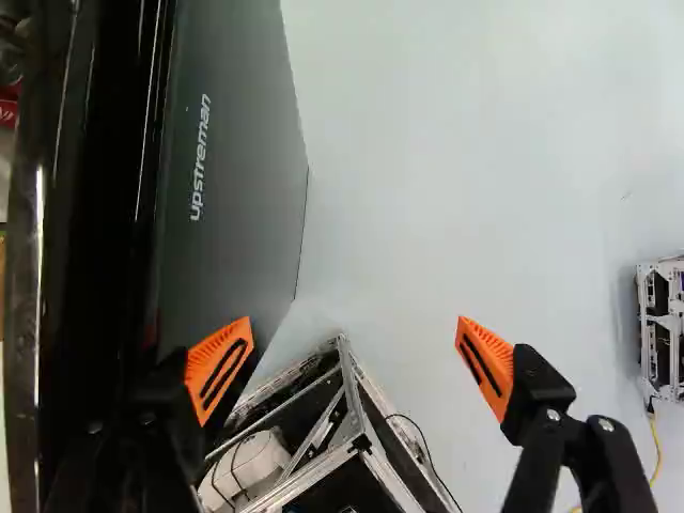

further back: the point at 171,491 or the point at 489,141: the point at 489,141
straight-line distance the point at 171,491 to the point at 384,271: 33.7 in
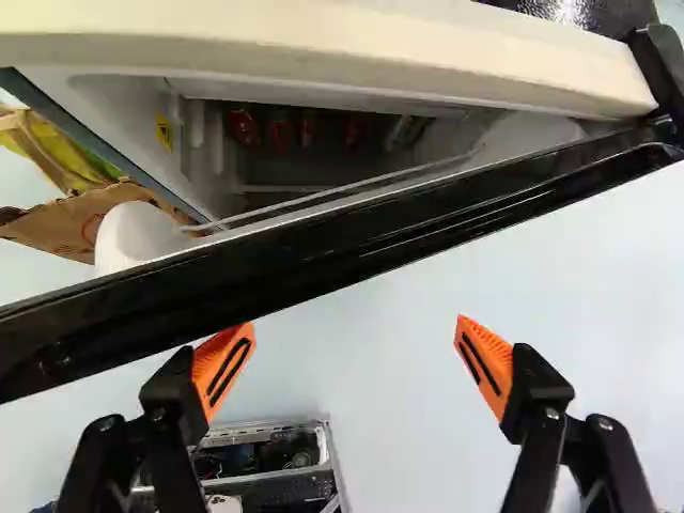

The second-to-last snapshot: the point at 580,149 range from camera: 38.7 in
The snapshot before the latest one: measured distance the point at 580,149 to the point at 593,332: 29.1 in
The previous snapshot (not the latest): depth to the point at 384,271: 36.0 in
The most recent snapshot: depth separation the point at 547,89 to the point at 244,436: 23.4 in
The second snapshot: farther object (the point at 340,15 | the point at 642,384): the point at 642,384
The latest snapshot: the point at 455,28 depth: 5.8 in
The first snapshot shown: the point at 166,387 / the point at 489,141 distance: 44.6 in
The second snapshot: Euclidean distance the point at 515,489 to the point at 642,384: 71.8 in
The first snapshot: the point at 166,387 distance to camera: 4.5 in
